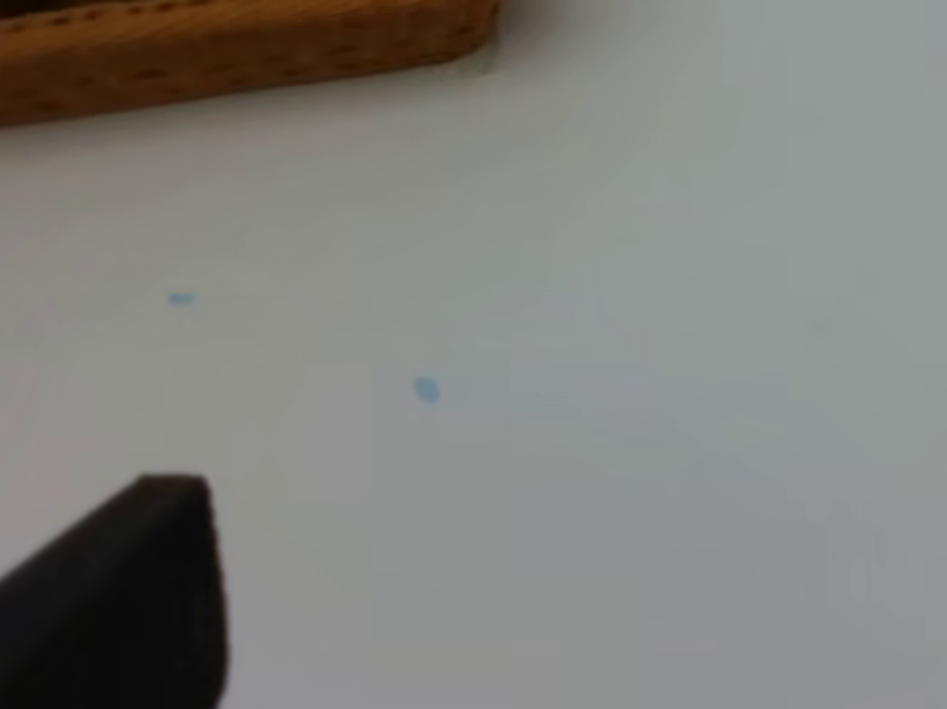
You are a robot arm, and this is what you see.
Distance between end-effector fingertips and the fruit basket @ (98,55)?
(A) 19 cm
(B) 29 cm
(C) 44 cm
C
